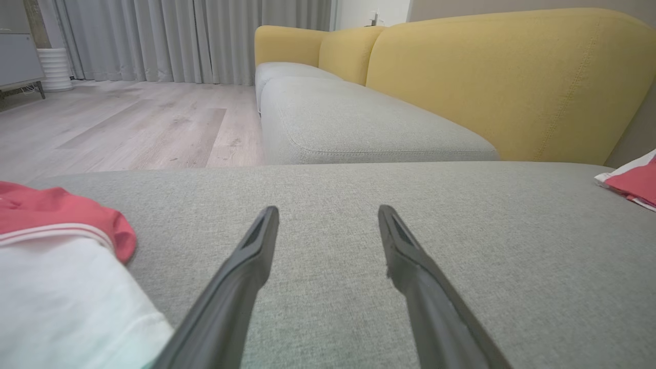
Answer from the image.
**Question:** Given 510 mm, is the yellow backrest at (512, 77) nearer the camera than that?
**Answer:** No.

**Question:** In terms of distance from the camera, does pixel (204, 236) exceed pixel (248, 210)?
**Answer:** No.

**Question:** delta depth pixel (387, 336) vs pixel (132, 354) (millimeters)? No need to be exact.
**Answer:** Roughly 41 mm.

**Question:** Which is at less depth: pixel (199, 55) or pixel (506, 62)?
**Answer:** Pixel (506, 62) is nearer.

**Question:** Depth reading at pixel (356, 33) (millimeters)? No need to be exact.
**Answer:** It's about 1633 mm away.

